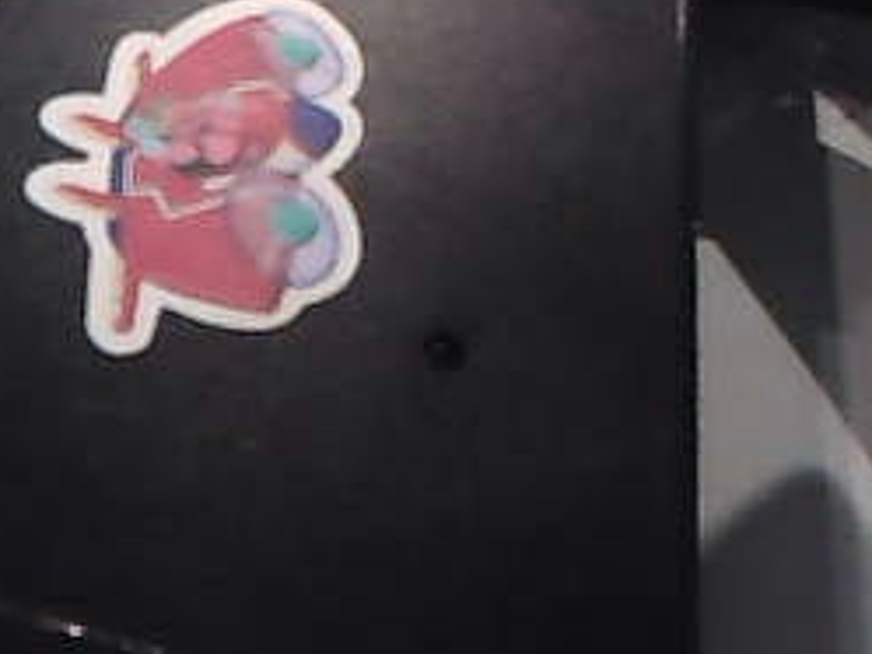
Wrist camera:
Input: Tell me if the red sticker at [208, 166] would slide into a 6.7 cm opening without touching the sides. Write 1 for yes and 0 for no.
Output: 1
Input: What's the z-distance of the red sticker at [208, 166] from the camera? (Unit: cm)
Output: ~16.0 cm
